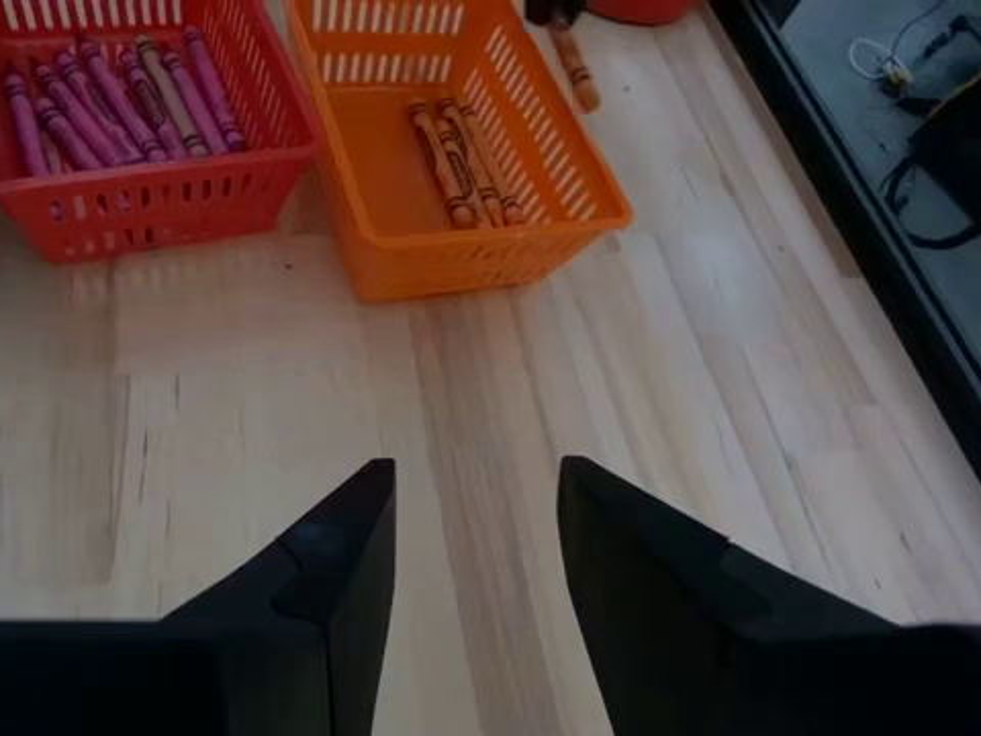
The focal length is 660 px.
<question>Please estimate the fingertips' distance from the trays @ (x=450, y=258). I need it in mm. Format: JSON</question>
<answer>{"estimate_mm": 151}</answer>
